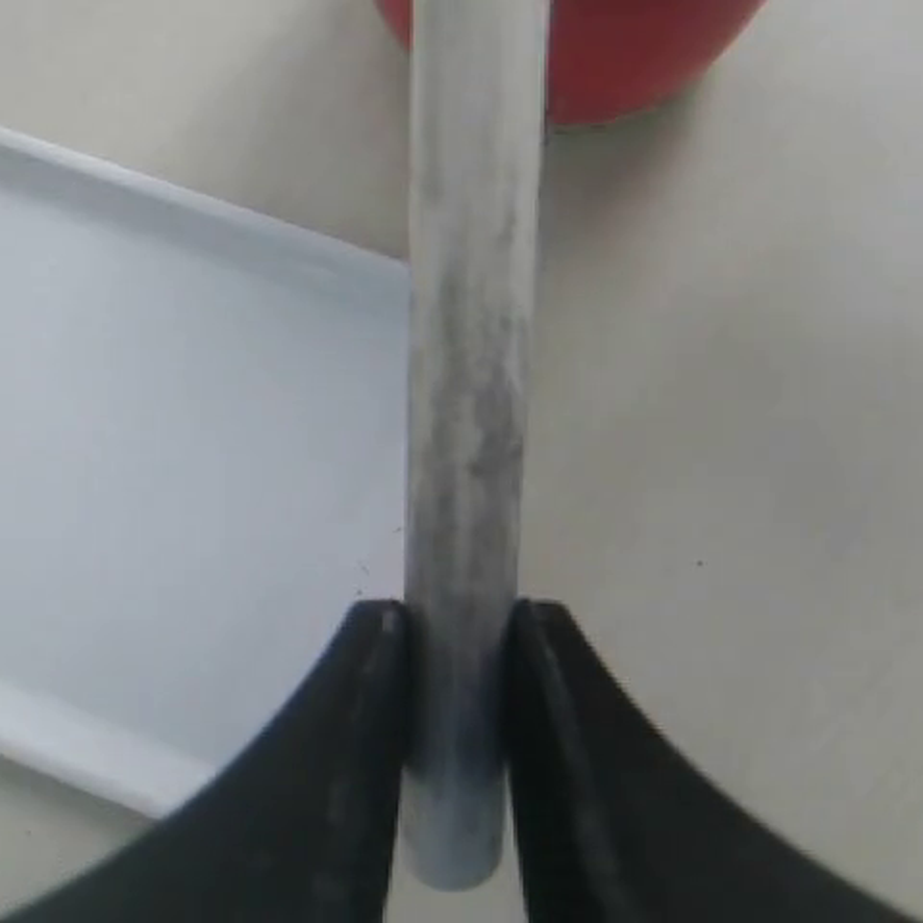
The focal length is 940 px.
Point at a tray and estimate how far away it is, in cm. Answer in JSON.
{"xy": [125, 385], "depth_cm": 32.7}
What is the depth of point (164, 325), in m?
0.329
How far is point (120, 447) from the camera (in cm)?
32.4
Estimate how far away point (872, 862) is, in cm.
29.0
